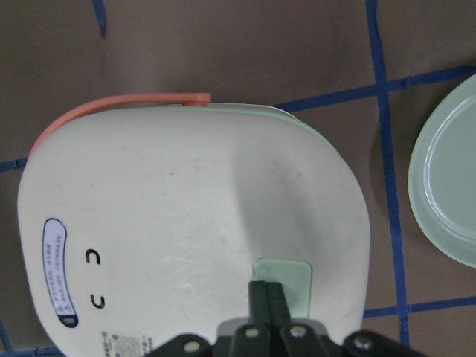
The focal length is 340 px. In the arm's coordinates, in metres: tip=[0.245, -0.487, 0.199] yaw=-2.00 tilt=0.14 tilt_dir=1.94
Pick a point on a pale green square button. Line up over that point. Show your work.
Pale green square button: pixel (295, 280)
Going straight down, the gripper lands at: (271, 198)
Gap right in the image ≈ 0.013 m
Gap up in the image ≈ 0.010 m, ignoring height (the point only appears below the landing spot because of the viewpoint)
Image right, in the arm's axes = (cos(yaw), sin(yaw)) = (cos(-2.00), sin(-2.00)) = (-0.416, -0.909)
Image up, in the arm's axes = (-sin(yaw), cos(yaw)) = (0.909, -0.416)
Move = gap right × image right + gap up × image up = 0.013 × (-0.416, -0.909) + 0.010 × (0.909, -0.416) = (0.004, -0.016) m
New position = tip + move = (0.245, -0.487) + (0.004, -0.016) = (0.249, -0.503) m
Distance to move = √(0.004² + (-0.016)²) = 0.016 m
Already lined up (within 0.02 m)? 0.016 < 0.02, so yes
